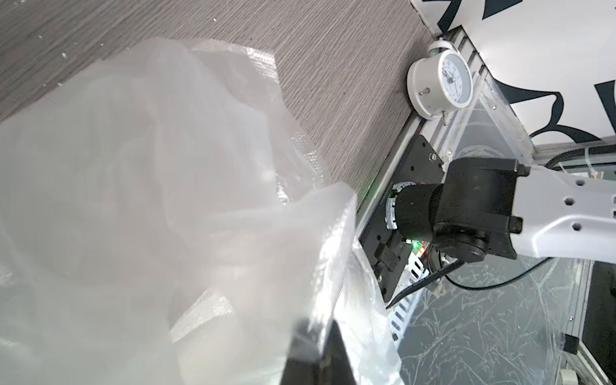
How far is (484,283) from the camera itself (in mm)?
506

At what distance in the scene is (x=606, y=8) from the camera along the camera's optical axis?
40.2 cm

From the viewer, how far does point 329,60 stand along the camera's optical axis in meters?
0.369

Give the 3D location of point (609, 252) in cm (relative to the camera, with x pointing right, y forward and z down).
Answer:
(22.2, 24.2, 4.0)

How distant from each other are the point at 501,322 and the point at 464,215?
32.7 centimetres

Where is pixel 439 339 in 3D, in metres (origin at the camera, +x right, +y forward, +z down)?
(0.172, 0.446, 0.176)

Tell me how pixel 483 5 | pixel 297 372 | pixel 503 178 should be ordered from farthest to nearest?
pixel 483 5 → pixel 503 178 → pixel 297 372

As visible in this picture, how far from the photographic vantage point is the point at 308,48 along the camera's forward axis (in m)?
0.354

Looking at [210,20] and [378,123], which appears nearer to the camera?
[210,20]

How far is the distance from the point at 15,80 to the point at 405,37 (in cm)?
43.0

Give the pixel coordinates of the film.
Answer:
(89, 229)

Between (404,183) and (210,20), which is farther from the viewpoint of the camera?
(404,183)

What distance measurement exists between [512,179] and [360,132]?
0.169 m

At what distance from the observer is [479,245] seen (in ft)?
0.969

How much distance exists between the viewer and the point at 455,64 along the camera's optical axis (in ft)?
1.369

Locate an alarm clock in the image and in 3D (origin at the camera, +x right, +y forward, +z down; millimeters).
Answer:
[441, 83], at (169, 399, -130)

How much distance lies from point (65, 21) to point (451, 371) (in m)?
0.551

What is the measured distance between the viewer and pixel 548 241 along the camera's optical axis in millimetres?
256

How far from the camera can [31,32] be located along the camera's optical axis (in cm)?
22.4
